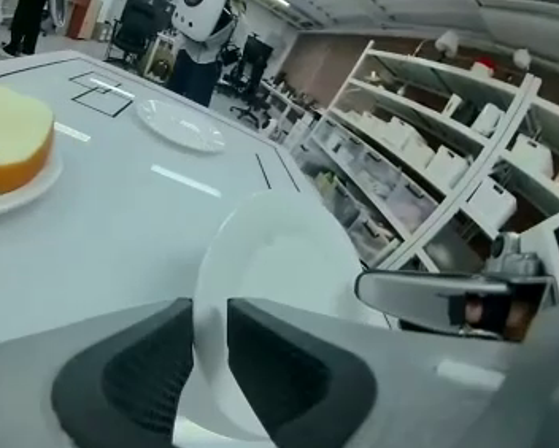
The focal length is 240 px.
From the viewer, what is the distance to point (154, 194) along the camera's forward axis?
0.20m

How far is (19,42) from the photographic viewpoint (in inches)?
44.54

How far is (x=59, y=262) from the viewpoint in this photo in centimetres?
10.2

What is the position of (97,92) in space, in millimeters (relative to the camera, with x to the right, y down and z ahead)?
(-266, -195, 256)

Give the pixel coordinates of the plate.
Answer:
(273, 256)

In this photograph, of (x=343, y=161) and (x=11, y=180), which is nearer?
(x=11, y=180)

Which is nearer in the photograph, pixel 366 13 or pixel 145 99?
pixel 145 99

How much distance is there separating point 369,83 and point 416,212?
1.78m

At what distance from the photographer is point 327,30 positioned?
4.45m

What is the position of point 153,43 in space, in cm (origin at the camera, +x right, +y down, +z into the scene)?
(-180.5, -277.2, 267.9)

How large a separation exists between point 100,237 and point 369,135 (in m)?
2.67

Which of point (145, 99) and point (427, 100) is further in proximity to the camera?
point (427, 100)

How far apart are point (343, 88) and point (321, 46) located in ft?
8.92

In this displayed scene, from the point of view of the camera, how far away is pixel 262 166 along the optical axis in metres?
0.42

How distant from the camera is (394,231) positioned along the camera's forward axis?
6.553 feet

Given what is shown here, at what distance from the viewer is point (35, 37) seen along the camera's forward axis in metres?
1.25

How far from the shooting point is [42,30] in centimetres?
189.4

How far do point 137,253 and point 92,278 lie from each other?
0.122 ft
